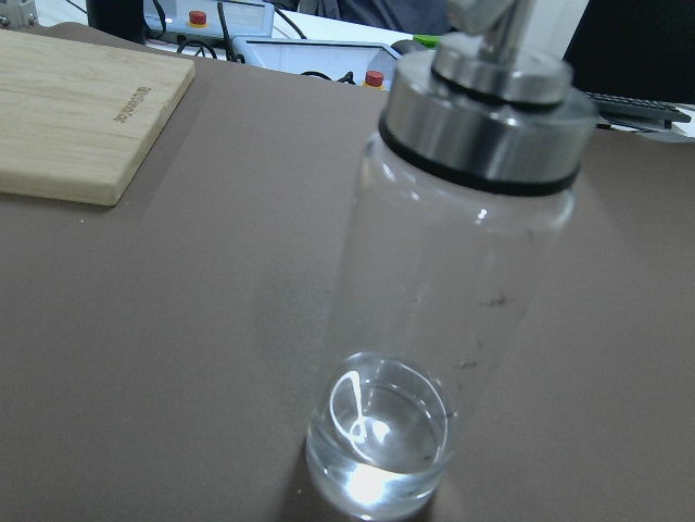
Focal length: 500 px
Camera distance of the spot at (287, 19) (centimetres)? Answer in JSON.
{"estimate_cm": 101.4}

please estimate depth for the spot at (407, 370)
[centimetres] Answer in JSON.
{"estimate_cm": 15.0}

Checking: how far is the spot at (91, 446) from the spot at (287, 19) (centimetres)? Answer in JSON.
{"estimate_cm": 98.7}

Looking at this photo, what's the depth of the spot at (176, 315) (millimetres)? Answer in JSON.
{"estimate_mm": 262}

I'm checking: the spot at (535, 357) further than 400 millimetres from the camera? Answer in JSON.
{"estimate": false}

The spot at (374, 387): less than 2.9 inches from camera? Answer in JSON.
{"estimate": false}

